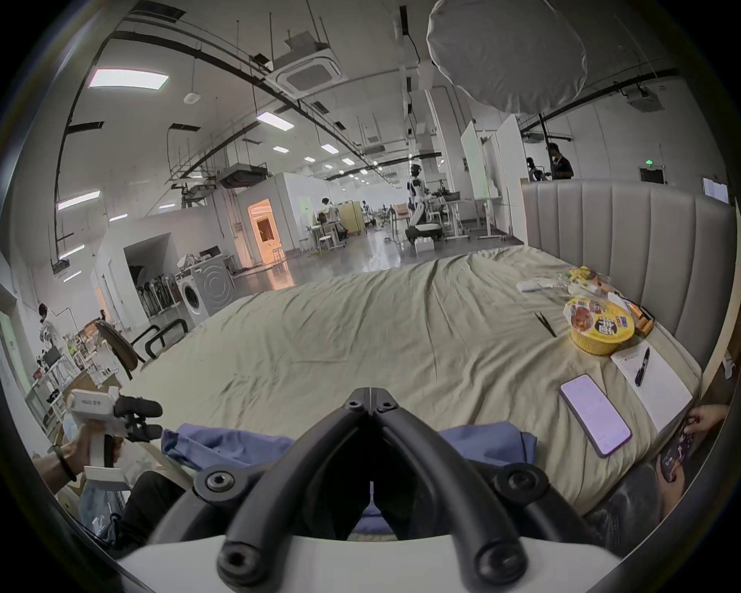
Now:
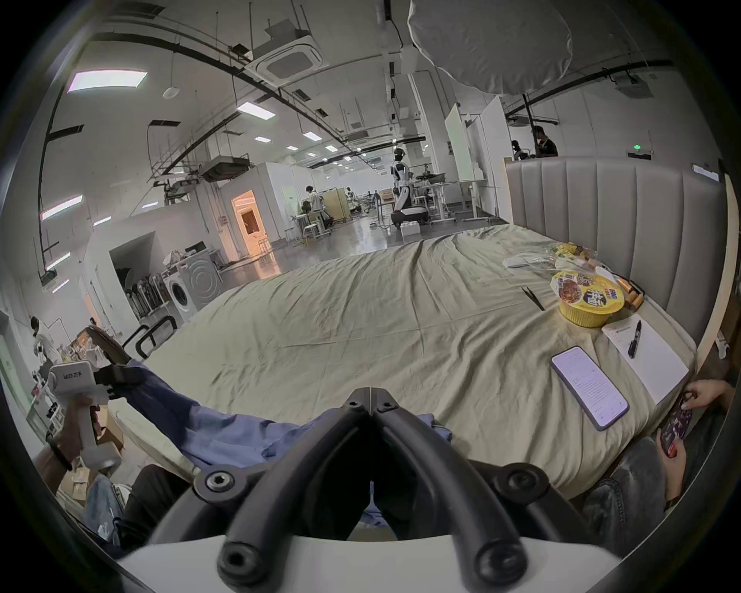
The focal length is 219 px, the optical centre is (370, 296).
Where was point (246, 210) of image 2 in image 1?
[262, 218]
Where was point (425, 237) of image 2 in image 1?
[440, 255]
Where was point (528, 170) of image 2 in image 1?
[544, 192]
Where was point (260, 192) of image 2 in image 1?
[277, 201]
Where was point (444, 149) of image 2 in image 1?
[460, 165]
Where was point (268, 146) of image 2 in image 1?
[286, 156]
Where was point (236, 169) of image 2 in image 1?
[254, 177]
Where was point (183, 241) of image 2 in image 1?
[198, 245]
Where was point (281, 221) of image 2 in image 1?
[296, 231]
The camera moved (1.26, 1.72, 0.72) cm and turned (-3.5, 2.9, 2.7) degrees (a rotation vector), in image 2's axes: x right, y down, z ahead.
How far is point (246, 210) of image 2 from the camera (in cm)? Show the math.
In image 1: (262, 218)
Lens distortion: too large to triangulate
Estimated depth ≈ 651.7 cm
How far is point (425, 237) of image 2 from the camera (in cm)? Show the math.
In image 1: (440, 255)
Lens distortion: small
Corrected for the turn = (440, 255) rotated by (3.5, -2.9, -2.7) degrees = (427, 239)
Shift in x = 427 − 425 = 2 px, too small to triangulate
Estimated depth ≈ 315.2 cm
